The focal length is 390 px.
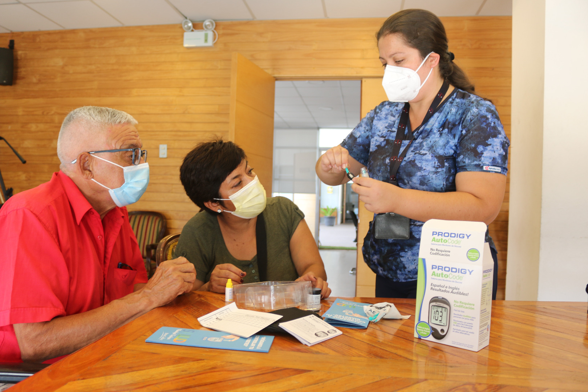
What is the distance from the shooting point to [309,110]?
25.6 feet

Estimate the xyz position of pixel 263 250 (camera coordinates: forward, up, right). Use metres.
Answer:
(1.73, -0.24, -0.13)

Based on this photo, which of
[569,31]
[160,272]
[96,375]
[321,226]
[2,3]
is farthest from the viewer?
[321,226]

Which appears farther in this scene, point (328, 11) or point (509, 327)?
point (328, 11)

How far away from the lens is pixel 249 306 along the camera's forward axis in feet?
3.86

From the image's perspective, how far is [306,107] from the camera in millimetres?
7543

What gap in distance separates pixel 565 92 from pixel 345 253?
6660 mm

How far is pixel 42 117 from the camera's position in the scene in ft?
15.7

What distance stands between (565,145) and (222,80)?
3.40 m

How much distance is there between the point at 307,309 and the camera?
1.17 meters

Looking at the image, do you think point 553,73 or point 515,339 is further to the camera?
point 553,73

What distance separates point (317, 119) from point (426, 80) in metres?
7.33

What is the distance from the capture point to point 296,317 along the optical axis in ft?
3.34

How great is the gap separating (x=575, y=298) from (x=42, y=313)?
251 cm

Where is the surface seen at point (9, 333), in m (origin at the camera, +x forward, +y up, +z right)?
(1.02, -0.36, -0.74)

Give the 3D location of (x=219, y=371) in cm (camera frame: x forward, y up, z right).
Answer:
(73, -33, -14)

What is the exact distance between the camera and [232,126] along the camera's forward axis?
362 centimetres

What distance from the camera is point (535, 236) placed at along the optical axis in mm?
2256

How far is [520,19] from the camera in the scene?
2.62 meters

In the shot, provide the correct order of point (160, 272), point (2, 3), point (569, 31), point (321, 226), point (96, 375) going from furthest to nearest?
point (321, 226) > point (2, 3) > point (569, 31) > point (160, 272) > point (96, 375)

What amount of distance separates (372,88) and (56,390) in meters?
4.02

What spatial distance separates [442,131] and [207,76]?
12.0 ft

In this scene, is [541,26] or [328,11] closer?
[541,26]
